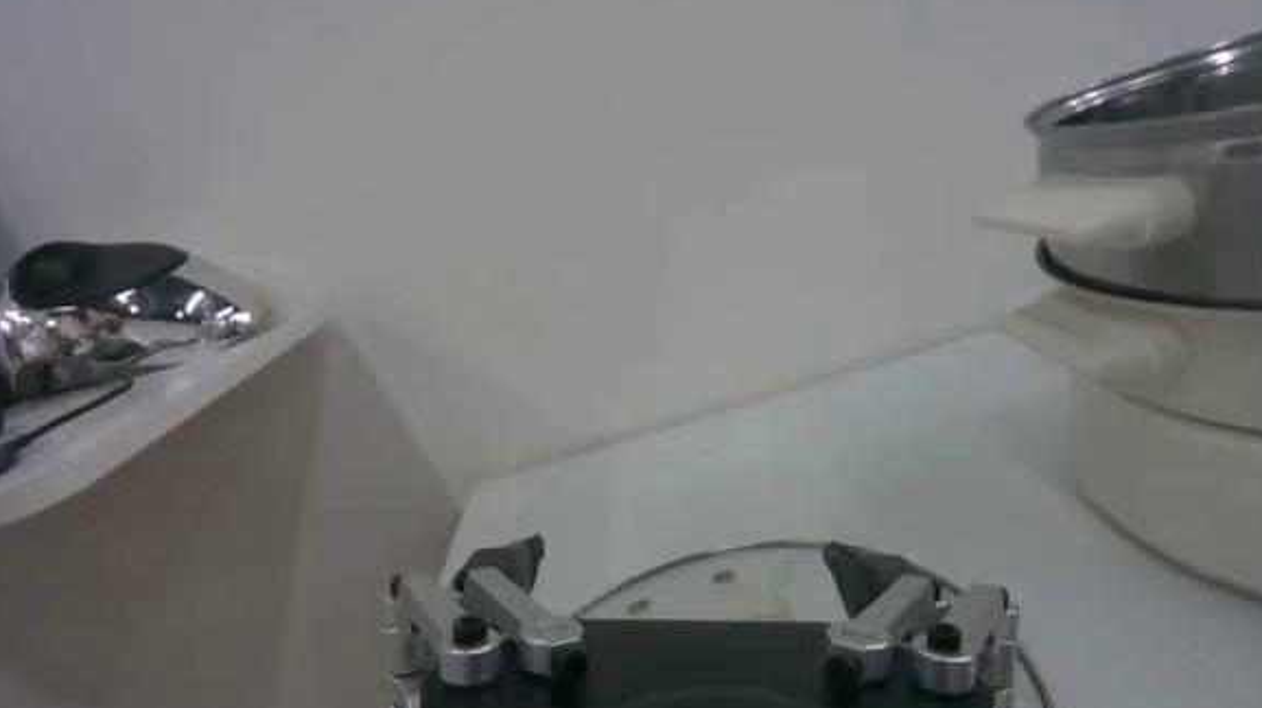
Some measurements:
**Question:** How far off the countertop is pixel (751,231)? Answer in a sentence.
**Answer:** Relative to the countertop, the height of pixel (751,231) is 15 cm.

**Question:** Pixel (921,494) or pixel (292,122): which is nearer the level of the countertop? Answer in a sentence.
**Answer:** The one that's lower is pixel (921,494).

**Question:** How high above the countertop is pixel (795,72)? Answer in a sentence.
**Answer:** Pixel (795,72) is 27 cm above the countertop.

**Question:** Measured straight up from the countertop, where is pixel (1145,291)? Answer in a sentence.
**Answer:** Relative to the countertop, the height of pixel (1145,291) is 15 cm.

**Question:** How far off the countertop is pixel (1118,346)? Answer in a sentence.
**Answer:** Pixel (1118,346) is 13 cm above the countertop.

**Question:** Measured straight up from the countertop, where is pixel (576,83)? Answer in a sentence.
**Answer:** Measured up from the countertop, pixel (576,83) is at 31 cm.

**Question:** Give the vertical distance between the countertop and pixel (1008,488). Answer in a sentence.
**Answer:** Measured up from the countertop, pixel (1008,488) is at 0 cm.

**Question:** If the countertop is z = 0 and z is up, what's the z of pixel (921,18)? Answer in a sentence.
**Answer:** Relative to the countertop, the height of pixel (921,18) is 28 cm.

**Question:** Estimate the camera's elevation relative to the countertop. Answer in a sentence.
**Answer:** The camera is 28 cm above the countertop.

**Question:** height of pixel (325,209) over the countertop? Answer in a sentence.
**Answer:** Relative to the countertop, the height of pixel (325,209) is 27 cm.

